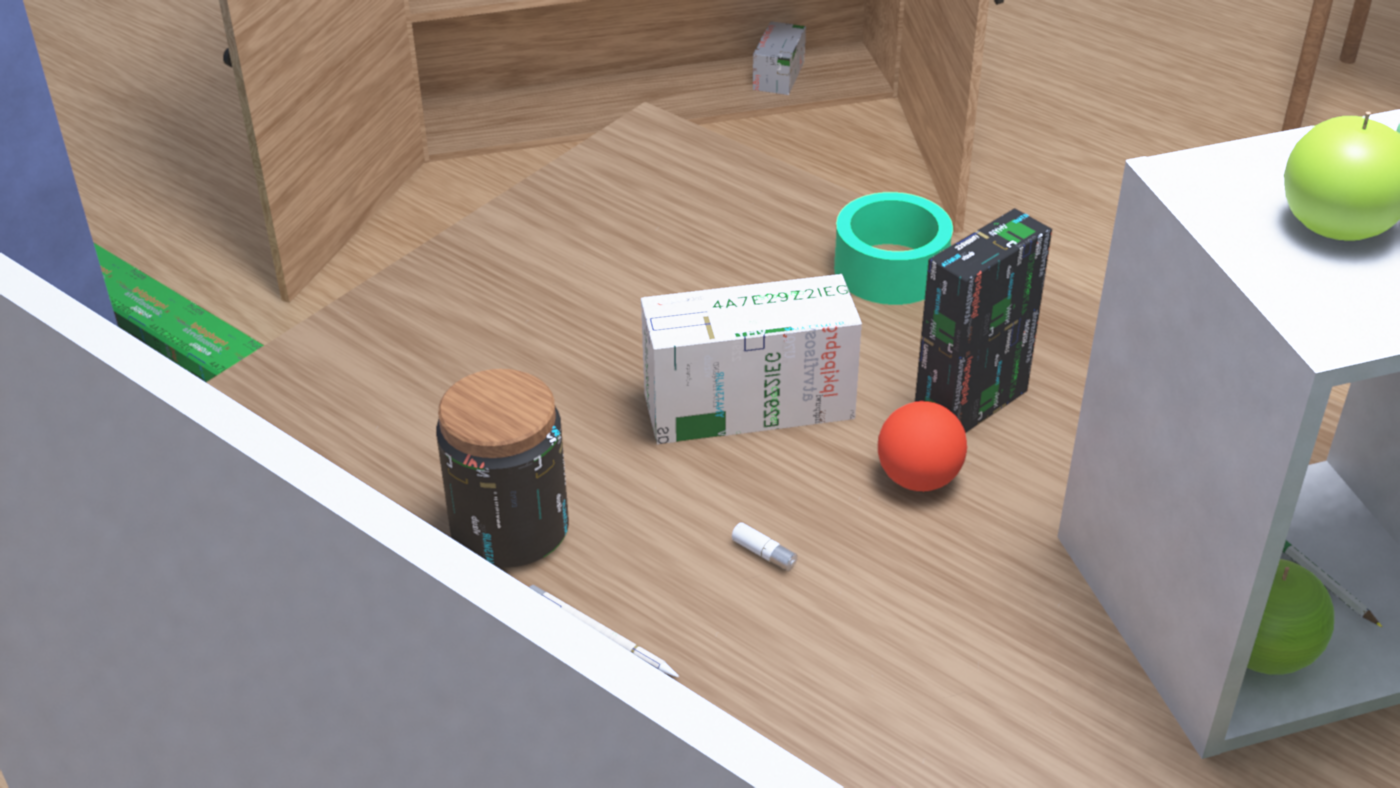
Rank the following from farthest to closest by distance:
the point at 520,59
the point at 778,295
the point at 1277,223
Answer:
the point at 520,59
the point at 778,295
the point at 1277,223

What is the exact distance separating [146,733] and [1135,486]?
2.152 feet

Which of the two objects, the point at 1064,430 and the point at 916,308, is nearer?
the point at 1064,430

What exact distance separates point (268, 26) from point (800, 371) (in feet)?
4.298

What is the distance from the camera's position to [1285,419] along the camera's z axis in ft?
3.100

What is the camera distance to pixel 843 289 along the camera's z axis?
1339 mm

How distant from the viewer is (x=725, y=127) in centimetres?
293.9

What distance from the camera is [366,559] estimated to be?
75.5 cm

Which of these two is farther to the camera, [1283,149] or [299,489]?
[1283,149]

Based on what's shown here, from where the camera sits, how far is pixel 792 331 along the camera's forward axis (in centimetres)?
130.2

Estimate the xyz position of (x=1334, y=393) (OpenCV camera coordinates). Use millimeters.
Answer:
(880, -1, 2412)

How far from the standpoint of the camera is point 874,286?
1.474 metres

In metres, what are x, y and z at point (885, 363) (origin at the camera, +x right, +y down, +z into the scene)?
(0.152, -0.025, 1.424)

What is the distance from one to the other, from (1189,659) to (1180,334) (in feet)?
0.720

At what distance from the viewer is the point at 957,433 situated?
4.191 feet

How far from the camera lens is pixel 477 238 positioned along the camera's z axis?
1.559 metres

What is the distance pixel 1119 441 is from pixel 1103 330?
7.5 centimetres
